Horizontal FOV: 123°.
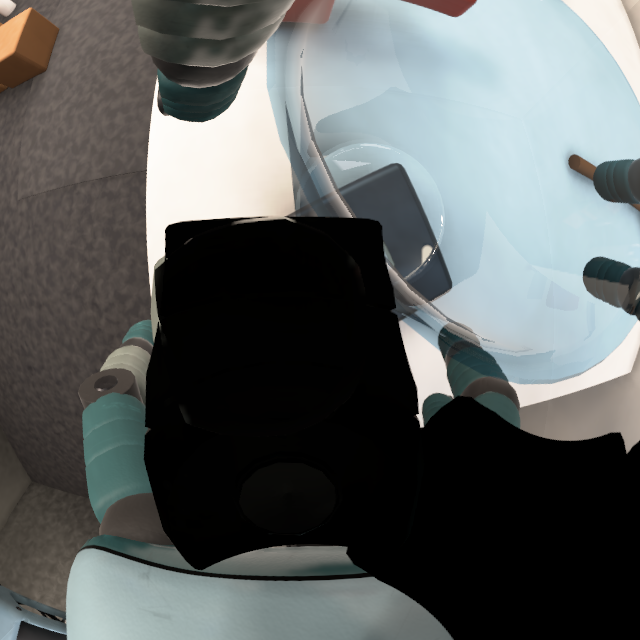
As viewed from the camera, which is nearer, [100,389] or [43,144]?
[100,389]

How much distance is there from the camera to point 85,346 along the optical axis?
1.07 metres

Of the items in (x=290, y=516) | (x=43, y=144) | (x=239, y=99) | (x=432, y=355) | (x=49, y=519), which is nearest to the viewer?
(x=290, y=516)

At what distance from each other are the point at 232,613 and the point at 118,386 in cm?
6.4

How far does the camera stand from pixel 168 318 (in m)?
0.02

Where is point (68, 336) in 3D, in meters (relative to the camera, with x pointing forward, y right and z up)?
(1.044, -1.177, -0.077)

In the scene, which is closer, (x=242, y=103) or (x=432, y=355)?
(x=242, y=103)

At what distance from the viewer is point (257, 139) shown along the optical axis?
176mm

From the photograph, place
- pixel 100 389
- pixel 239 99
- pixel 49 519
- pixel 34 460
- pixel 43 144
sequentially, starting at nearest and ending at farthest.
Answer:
pixel 100 389 < pixel 239 99 < pixel 43 144 < pixel 49 519 < pixel 34 460

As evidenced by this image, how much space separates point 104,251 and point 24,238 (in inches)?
20.62

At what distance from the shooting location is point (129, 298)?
1047 mm

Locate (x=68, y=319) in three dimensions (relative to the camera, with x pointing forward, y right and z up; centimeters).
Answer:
(102.1, -115.0, 0.2)

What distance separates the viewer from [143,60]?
0.72 meters

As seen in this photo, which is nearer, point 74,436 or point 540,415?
point 540,415

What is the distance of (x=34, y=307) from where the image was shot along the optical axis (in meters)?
0.97

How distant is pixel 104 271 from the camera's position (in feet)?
3.26

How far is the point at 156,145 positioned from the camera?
0.16m

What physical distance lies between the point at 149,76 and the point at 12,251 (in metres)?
1.04

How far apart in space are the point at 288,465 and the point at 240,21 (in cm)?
4.0

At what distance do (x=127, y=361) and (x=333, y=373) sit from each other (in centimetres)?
8.0

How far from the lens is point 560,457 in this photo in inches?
0.48

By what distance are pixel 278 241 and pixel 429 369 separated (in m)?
0.26

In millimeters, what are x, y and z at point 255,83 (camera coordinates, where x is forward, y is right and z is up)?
(161, -46, 167)
